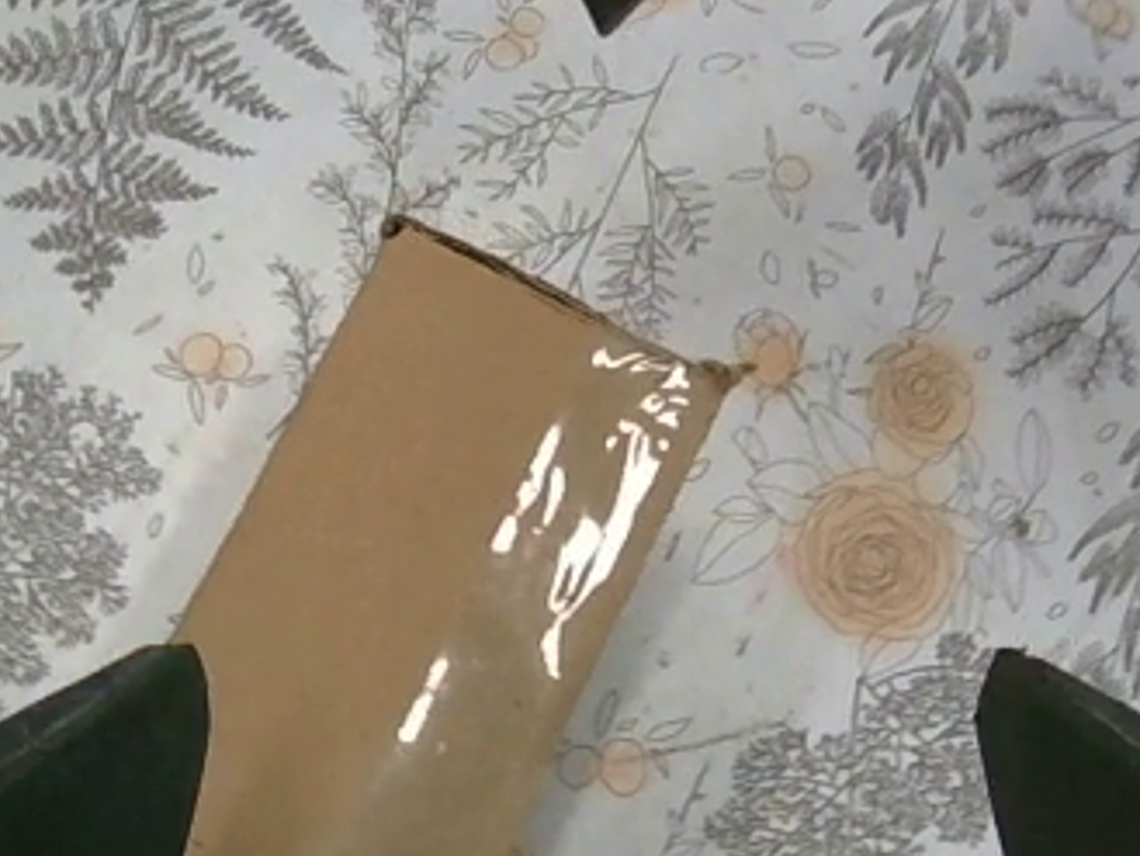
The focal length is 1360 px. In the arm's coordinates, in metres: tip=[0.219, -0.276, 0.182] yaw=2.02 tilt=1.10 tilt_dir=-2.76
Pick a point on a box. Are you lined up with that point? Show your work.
Box: at (434, 611)
Where the gripper would land if lowered straight down: (552, 720)
Error right in the image ~ -0.019 m
Error up in the image ~ 0.017 m
Image right, in the arm's axes = (cos(yaw), sin(yaw)) = (cos(2.02), sin(2.02)) = (-0.434, 0.901)
Image up, in the arm's axes = (-sin(yaw), cos(yaw)) = (-0.901, -0.434)
Move = error right * image right + error up * image up = -0.019 * (-0.434, 0.901) + 0.017 * (-0.901, -0.434) = (-0.007, -0.024) m
New position = tip + move = (0.219, -0.276) + (-0.007, -0.024) = (0.212, -0.300) m
Distance to move = sqrt((-0.007)**2 + (-0.024)**2) = 0.025 m
Lined up (within 0.02 m)? 0.025 >= 0.02, so no
